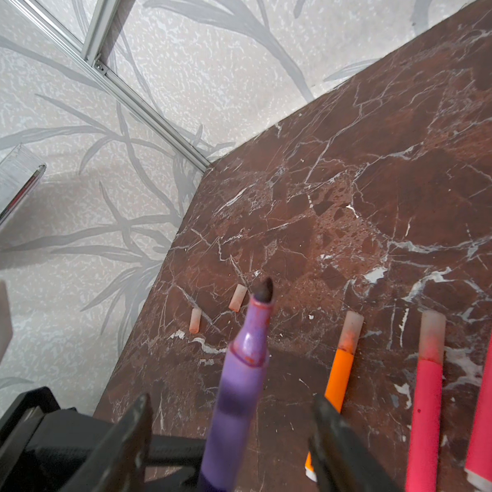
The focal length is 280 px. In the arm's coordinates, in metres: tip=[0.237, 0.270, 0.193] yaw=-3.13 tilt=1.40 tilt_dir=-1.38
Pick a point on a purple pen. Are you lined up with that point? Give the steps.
Purple pen: pixel (243, 373)
Where the gripper would land if lowered straight down: (227, 408)
Gap right in the picture ~ 0.012 m
Gap up in the picture ~ 0.006 m
Picture right, in the arm's axes = (cos(yaw), sin(yaw)) = (cos(-3.13), sin(-3.13)) = (-1.000, -0.012)
Picture up, in the arm's axes = (-sin(yaw), cos(yaw)) = (0.012, -1.000)
Move = gap right * picture right + gap up * picture up = 0.012 * (-1.000, -0.012) + 0.006 * (0.012, -1.000) = (-0.012, -0.006) m
New position = tip + move = (0.237, 0.270) + (-0.012, -0.006) = (0.225, 0.264) m
Length of the move = sqrt((-0.012)**2 + (-0.006)**2) = 0.013 m
Lined up (within 0.02 m)? 0.013 < 0.02, so yes
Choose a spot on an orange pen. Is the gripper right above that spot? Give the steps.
Orange pen: pixel (353, 323)
Where the gripper would land if lowered straight down: (227, 408)
Gap right in the picture ~ -0.004 m
Gap up in the picture ~ 0.112 m
Picture right, in the arm's axes = (cos(yaw), sin(yaw)) = (cos(-3.13), sin(-3.13)) = (-1.000, -0.012)
Picture up, in the arm's axes = (-sin(yaw), cos(yaw)) = (0.012, -1.000)
Move = gap right * picture right + gap up * picture up = -0.004 * (-1.000, -0.012) + 0.112 * (0.012, -1.000) = (0.005, -0.112) m
New position = tip + move = (0.237, 0.270) + (0.005, -0.112) = (0.242, 0.158) m
Length of the move = sqrt(0.005**2 + (-0.112)**2) = 0.112 m
Lined up (within 0.02 m)? 0.112 >= 0.02, so no
